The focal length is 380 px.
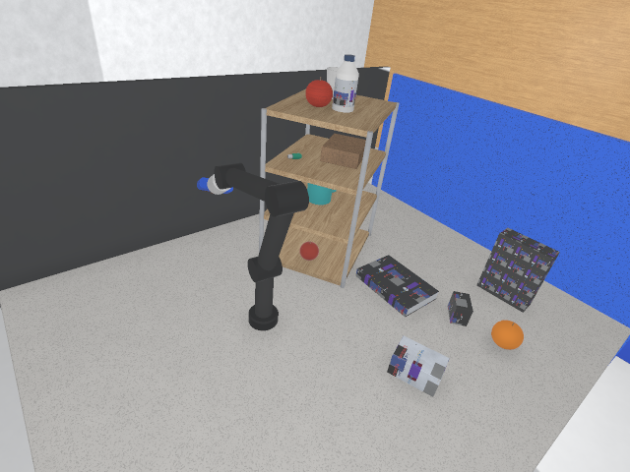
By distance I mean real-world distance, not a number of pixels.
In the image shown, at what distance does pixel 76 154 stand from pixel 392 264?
100.6 cm

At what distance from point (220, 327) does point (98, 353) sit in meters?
0.295

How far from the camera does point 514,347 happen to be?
3.437ft

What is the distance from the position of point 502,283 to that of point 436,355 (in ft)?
1.447

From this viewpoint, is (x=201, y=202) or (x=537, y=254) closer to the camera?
(x=537, y=254)

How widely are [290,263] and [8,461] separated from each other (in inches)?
56.69

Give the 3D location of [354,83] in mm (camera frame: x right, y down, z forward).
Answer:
(109, -417, 1039)

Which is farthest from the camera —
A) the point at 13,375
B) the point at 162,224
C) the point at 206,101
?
the point at 13,375

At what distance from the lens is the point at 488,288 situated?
1.280 metres

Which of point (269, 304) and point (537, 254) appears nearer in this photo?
point (269, 304)

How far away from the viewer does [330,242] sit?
1.415 meters

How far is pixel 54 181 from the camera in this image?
40.62 inches

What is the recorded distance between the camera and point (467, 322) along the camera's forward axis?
1132 mm

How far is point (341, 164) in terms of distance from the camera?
117.5 cm

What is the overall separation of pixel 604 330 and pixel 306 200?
107.3cm

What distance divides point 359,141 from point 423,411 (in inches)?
31.81

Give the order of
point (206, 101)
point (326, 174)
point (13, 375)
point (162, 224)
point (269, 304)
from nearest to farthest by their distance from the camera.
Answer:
point (269, 304) < point (326, 174) < point (206, 101) < point (162, 224) < point (13, 375)

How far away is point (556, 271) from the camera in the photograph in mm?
1391

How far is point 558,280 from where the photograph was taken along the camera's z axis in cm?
139.5

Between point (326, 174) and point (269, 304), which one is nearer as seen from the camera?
point (269, 304)

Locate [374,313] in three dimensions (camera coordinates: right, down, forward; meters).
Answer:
(0.180, 0.234, 1.151)

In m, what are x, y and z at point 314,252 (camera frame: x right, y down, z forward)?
(-0.002, 0.054, 1.277)

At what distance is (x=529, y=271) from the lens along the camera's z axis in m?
1.160
